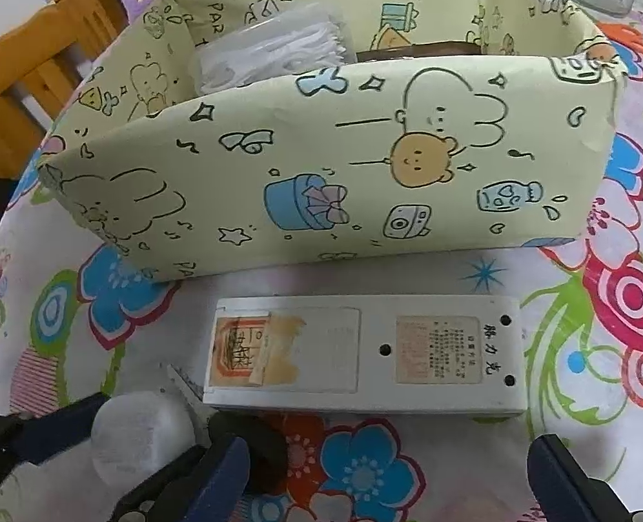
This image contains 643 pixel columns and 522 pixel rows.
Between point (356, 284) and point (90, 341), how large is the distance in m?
0.151

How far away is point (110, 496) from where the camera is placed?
149 millimetres

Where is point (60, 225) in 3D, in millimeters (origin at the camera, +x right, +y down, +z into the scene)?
(-197, -36, 252)

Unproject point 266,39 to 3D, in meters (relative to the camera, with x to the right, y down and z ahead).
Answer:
(-0.035, -0.124, 0.196)

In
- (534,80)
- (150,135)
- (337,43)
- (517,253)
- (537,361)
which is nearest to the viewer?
(534,80)

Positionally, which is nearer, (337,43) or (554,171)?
(554,171)

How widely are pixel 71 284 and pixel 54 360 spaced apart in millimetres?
48

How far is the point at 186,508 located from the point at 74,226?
24.1cm

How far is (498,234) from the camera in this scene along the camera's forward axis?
0.484ft

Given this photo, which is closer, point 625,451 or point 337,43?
point 625,451

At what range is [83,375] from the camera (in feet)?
0.602

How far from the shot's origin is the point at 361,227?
0.149 metres

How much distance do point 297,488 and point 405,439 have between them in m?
0.047

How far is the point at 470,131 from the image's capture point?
10.2cm

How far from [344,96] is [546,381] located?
0.127 meters

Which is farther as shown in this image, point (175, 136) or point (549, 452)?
point (175, 136)

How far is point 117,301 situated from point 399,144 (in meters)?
0.170

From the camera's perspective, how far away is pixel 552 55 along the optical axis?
117 mm

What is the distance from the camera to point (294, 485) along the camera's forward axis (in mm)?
136

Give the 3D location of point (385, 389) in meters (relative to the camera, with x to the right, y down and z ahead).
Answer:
(0.021, 0.043, 0.129)

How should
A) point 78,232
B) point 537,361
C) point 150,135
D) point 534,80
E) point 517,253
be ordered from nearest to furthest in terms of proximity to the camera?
point 534,80, point 150,135, point 537,361, point 517,253, point 78,232

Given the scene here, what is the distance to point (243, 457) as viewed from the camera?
10.7 cm

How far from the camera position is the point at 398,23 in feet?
0.679
